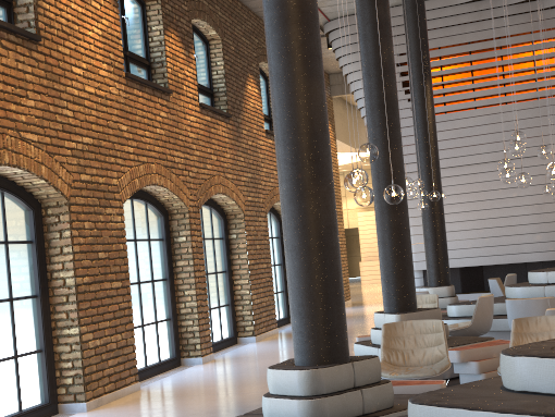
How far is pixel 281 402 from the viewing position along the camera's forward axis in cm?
621

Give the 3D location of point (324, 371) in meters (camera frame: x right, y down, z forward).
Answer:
(0.31, 1.06, 6.18)

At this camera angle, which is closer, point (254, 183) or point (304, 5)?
point (304, 5)

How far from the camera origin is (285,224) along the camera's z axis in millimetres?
6448

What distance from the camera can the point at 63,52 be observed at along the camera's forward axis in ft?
33.9

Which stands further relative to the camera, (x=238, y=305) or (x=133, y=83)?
(x=238, y=305)

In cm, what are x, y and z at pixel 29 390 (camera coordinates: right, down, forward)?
(-251, 184, 961)

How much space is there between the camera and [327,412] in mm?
6089

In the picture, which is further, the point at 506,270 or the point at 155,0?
the point at 506,270

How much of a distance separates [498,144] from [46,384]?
11275 millimetres

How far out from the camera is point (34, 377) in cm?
972

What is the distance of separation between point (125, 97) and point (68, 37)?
1.53 meters

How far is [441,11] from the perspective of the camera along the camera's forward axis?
1876 centimetres

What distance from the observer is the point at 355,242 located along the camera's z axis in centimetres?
4735

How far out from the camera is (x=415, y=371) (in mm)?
8112

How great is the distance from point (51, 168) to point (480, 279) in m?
11.8

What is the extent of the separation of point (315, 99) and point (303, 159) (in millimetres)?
411

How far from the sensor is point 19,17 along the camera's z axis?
9.81 meters

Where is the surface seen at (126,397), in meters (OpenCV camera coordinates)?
(-1.71, 2.15, 10.77)

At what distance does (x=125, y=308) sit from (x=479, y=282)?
401 inches

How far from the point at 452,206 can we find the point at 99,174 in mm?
9792

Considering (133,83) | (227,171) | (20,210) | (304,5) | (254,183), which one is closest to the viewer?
(304,5)

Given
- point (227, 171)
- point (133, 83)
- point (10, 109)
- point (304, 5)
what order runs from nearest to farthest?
point (304, 5)
point (10, 109)
point (133, 83)
point (227, 171)
